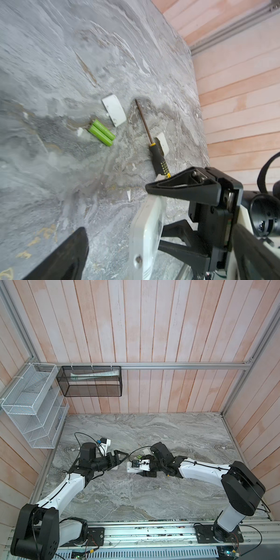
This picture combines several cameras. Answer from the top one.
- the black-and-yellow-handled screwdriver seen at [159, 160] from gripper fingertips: 254 mm
